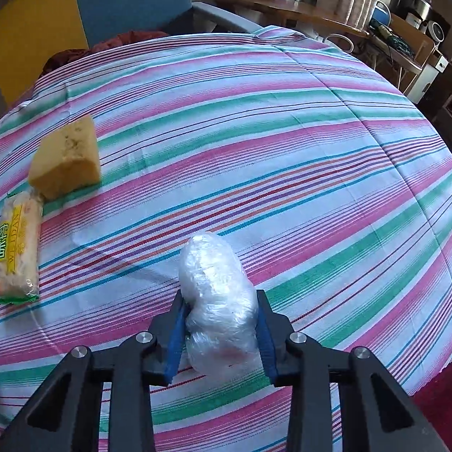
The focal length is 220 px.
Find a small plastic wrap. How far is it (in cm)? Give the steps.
Position in the image: (220, 294)
Endpoints: (189, 305), (256, 298)
Apparent span = sqrt((256 - 189)**2 + (305 - 298)**2) = 67 px
True span ~ 3.2 cm
Distance from the camera = focal length * true span / apparent span = 220 * 3.2 / 67 = 10.5 cm
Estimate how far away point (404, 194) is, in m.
0.170
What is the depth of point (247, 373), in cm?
11.6
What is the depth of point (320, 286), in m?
0.137
